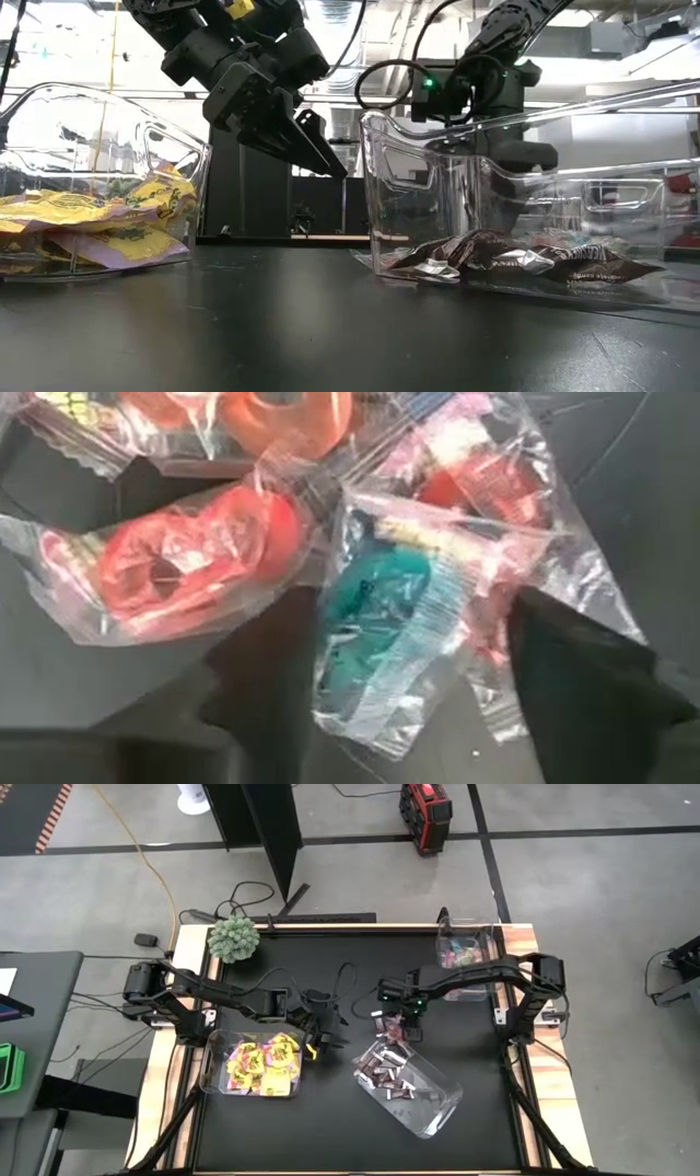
From the wrist cam's point of view, where is the teal-and-pink packet located at (373,591) relative to the gripper's aim, horizontally and vertically?
left: 7 millimetres, up: 6 millimetres
what is distance of the teal-and-pink packet located at (373,591) to the camera
A) 22 millimetres
B) 47 millimetres
C) 223 millimetres
D) 103 millimetres
D)
